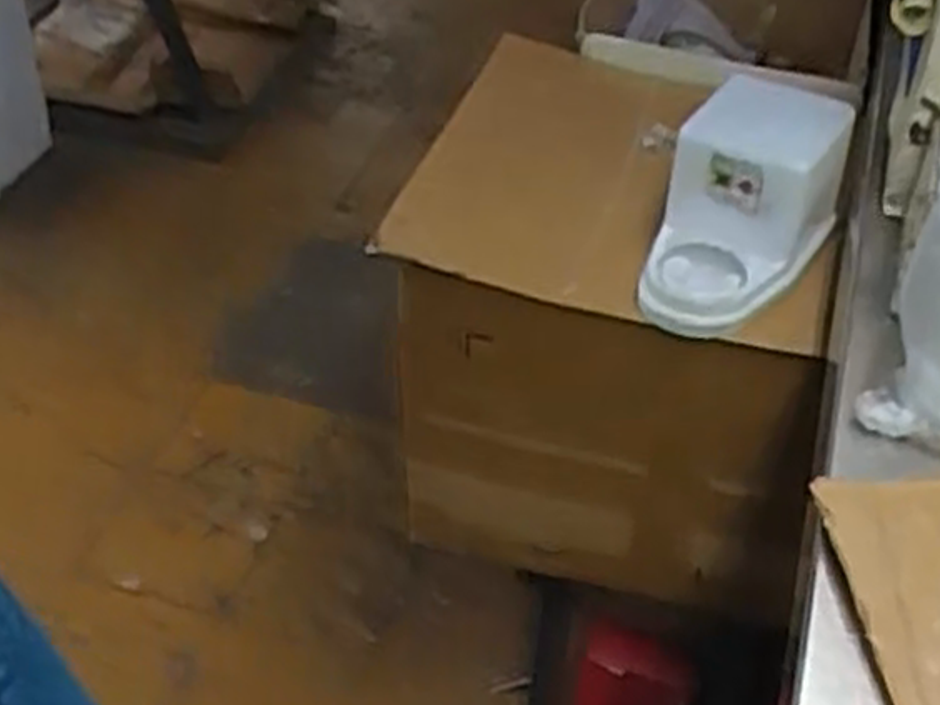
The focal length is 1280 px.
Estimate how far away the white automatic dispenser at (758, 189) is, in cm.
88.8
